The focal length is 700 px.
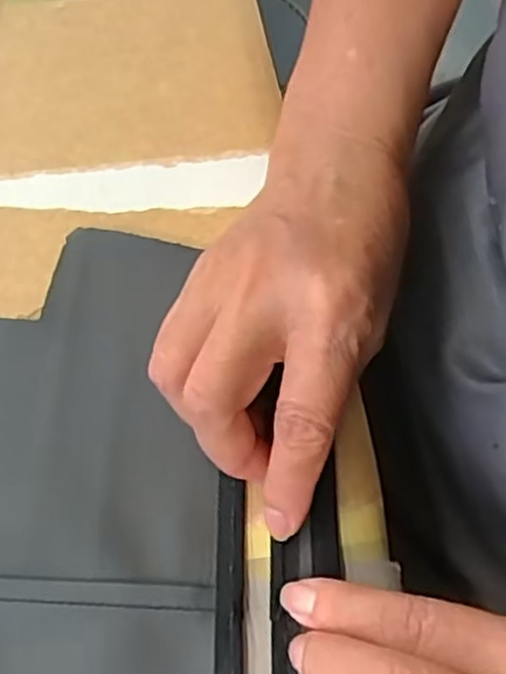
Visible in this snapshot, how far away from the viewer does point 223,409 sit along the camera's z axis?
0.23 m

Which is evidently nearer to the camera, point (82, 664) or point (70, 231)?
point (82, 664)

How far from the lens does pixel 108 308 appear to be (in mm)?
283

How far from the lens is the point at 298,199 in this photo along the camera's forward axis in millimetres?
258

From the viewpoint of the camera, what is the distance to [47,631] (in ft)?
0.79

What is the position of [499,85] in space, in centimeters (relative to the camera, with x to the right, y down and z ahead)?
(8.0, -8.3, 24.3)

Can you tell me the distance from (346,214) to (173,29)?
16.1 cm

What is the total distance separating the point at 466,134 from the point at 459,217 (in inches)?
1.62

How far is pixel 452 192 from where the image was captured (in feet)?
1.03

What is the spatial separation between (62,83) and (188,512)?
207 mm

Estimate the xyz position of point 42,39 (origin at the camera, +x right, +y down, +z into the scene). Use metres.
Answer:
(-0.104, -0.147, 0.330)

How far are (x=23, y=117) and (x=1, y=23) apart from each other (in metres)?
0.06

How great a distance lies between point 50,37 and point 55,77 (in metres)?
0.02

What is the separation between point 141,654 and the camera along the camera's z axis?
0.808ft

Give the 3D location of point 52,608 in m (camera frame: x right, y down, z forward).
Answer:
(-0.072, 0.096, 0.244)

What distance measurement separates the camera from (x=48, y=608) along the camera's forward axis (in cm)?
24.4

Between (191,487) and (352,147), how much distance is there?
0.470 ft

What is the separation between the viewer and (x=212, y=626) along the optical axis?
25.3 cm

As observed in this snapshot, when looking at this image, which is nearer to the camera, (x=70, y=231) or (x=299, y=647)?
(x=299, y=647)

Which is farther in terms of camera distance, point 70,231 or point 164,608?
point 70,231

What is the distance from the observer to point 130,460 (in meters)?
0.27
